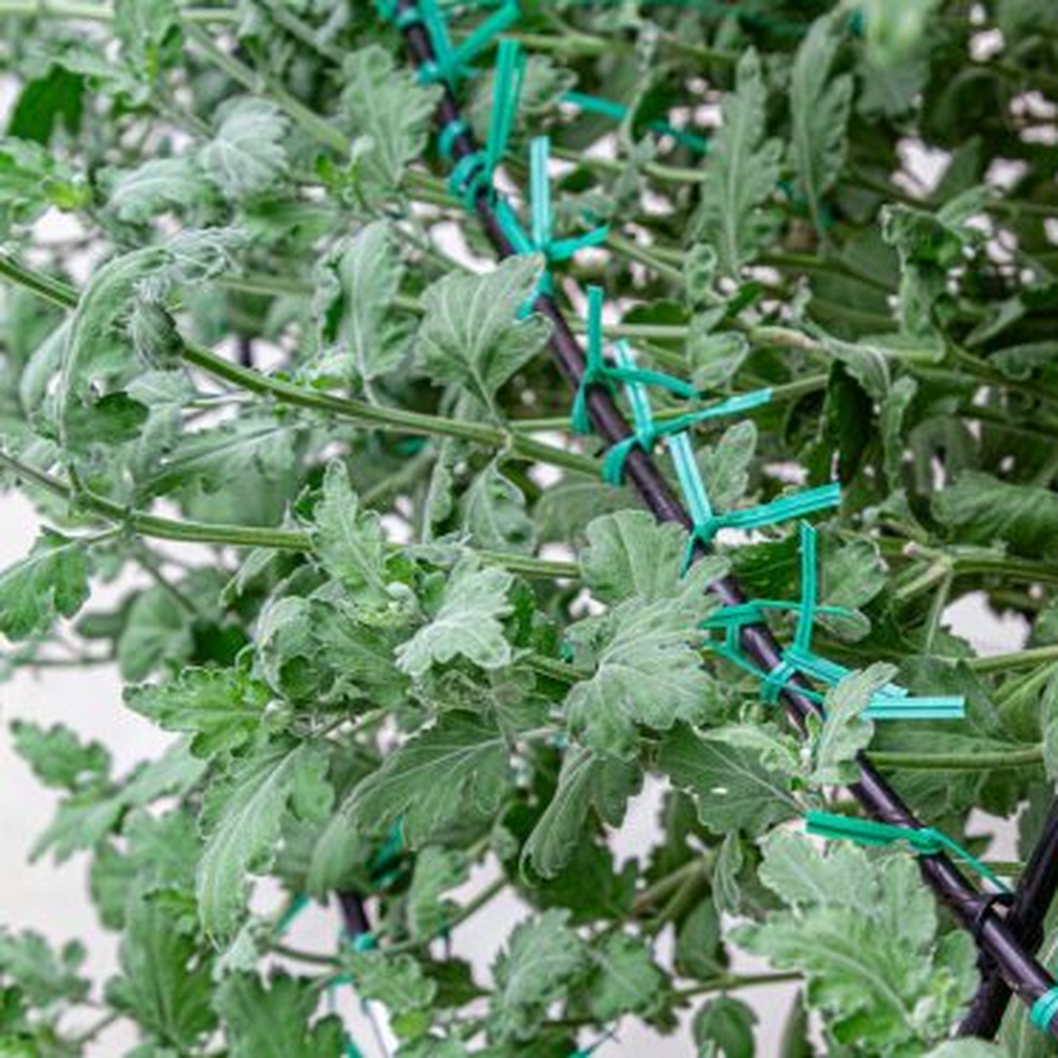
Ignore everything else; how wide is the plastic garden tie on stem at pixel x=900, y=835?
4 mm
